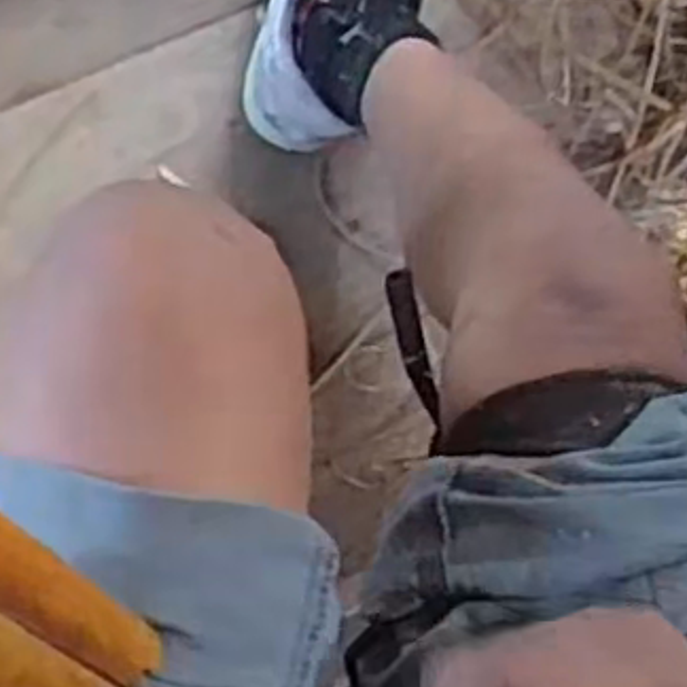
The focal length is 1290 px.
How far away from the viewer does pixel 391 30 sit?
31.51 inches

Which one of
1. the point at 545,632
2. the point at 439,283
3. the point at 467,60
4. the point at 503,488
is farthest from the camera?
the point at 467,60

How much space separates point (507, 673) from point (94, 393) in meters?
0.168

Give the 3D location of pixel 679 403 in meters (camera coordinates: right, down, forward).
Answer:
(0.133, 0.023, 0.503)

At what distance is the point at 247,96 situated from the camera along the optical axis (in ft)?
3.006

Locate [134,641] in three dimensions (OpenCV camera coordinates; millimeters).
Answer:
(-66, 94, 408)

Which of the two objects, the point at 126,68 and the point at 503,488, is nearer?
the point at 503,488

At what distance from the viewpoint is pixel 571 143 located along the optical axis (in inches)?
36.55

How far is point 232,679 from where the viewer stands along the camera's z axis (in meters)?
0.433

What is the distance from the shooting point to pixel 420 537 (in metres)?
0.515

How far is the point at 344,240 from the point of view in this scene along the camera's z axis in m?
0.899

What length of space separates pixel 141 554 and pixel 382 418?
0.465 m

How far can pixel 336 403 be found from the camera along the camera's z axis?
0.907 meters

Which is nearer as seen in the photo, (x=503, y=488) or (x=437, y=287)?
(x=503, y=488)

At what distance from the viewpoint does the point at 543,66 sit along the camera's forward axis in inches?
35.83

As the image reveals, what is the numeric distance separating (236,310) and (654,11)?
0.560 metres

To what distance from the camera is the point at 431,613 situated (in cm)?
50.6

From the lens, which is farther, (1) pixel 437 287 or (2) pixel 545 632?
(1) pixel 437 287

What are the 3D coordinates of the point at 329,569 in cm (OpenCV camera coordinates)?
(-0.5, 8.2, 46.7)

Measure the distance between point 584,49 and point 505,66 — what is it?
6.3cm

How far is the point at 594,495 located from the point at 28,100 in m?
0.585

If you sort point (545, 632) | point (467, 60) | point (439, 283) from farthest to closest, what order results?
point (467, 60) > point (439, 283) > point (545, 632)

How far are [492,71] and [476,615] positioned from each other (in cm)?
53.0
